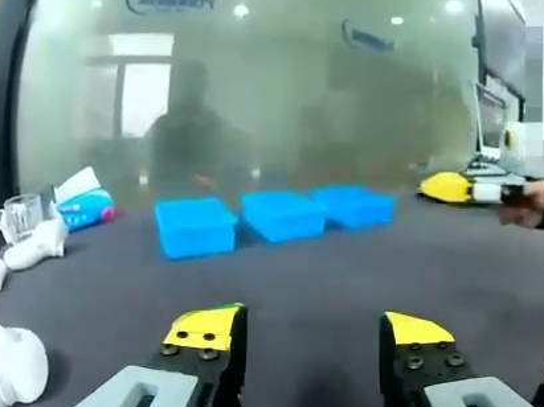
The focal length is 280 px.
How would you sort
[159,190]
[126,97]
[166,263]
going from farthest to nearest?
[159,190]
[126,97]
[166,263]

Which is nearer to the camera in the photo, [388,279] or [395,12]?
[388,279]

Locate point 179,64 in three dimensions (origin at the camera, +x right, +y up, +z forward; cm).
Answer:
(-23.4, 32.6, 58.9)

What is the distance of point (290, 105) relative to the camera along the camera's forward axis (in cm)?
72.9

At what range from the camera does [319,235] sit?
50.0 cm

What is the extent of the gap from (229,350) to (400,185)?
3.322ft

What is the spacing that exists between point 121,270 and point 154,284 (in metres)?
0.073

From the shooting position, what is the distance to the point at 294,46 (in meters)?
0.689

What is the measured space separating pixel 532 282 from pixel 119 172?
32.42 inches

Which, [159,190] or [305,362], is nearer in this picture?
[305,362]

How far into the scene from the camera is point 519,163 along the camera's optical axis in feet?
0.765

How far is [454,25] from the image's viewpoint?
0.918m

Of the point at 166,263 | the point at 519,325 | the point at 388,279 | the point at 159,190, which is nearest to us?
the point at 519,325

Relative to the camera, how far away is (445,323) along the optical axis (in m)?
0.229

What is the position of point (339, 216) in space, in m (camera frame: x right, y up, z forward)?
(0.136, -0.026, 0.558)

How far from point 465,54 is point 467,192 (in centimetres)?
123.7

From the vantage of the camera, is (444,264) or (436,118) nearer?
(444,264)

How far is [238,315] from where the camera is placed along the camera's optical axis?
105mm

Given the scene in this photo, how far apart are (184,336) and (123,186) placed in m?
0.622

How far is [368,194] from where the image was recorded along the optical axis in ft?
2.059

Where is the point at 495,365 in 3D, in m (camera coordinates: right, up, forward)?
(0.183, -0.145, 0.152)

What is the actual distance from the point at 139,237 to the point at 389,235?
0.465 m

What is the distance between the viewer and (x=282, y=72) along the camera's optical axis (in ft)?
2.285
